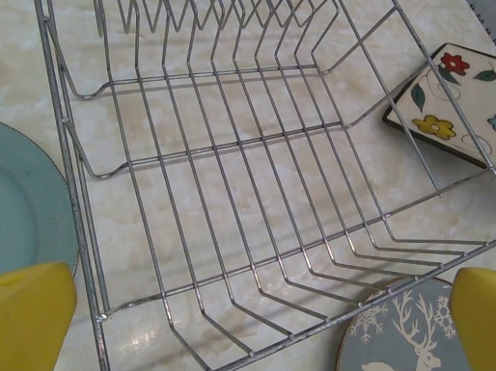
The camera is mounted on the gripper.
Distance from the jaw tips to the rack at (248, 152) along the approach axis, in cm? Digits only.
28.0
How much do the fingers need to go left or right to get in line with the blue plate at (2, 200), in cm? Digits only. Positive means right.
-20.0
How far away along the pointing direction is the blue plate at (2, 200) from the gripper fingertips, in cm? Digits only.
17.0
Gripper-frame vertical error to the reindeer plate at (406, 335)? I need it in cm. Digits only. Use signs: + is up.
-24.7
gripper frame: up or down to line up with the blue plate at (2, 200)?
down
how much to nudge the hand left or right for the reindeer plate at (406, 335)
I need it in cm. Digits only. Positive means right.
13.7
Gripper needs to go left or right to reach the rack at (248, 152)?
left
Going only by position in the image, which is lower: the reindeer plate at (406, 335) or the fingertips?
the reindeer plate at (406, 335)
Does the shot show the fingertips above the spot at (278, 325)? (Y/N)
Y
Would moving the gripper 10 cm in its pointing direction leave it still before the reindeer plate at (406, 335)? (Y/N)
Y
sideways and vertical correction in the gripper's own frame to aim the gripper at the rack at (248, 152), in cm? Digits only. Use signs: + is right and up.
[-1.5, -10.7]
